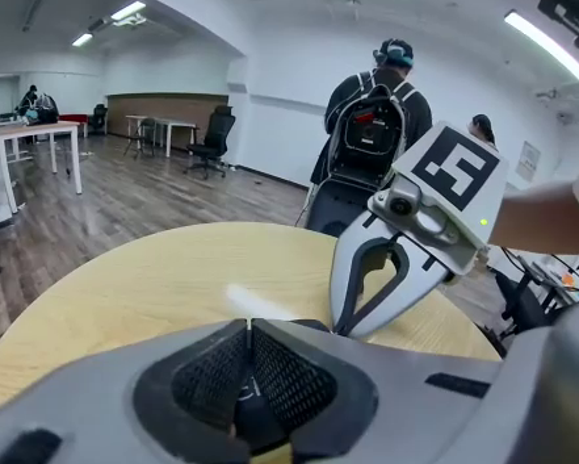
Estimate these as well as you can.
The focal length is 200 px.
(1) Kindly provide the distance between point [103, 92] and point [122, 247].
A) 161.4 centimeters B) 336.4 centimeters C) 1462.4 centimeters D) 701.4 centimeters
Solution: D)
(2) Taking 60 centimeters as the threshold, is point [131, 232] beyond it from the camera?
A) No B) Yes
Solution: B)
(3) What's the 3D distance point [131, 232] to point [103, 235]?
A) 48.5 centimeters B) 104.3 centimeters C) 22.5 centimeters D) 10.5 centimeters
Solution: C)
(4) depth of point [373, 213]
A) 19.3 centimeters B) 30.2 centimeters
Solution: A)
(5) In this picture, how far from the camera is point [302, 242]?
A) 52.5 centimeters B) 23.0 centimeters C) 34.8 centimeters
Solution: C)
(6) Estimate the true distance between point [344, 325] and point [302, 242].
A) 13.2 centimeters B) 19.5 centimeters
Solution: B)
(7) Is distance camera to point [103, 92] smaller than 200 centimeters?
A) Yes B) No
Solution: B)
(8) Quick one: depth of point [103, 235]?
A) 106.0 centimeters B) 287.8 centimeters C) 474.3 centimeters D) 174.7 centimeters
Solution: A)
